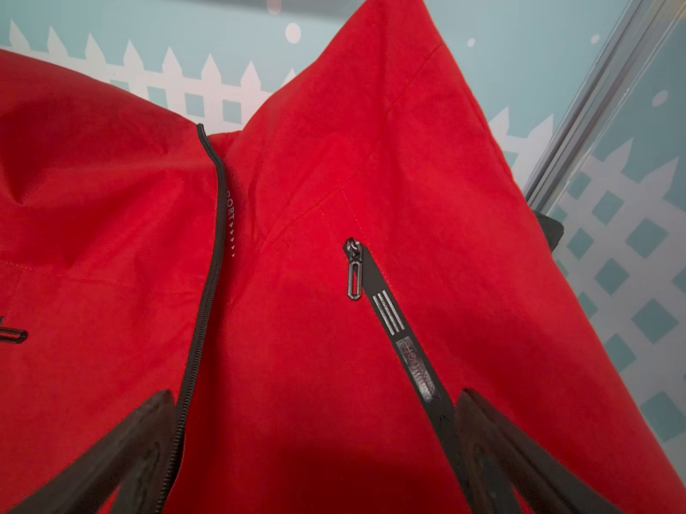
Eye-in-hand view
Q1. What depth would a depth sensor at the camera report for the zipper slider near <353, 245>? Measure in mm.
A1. 202mm

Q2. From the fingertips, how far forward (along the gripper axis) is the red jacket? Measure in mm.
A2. 137mm

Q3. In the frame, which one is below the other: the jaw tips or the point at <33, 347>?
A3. the jaw tips

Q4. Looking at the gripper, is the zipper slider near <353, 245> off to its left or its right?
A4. right

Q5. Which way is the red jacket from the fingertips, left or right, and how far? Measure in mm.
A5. 180mm left

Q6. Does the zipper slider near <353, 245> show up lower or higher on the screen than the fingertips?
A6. higher

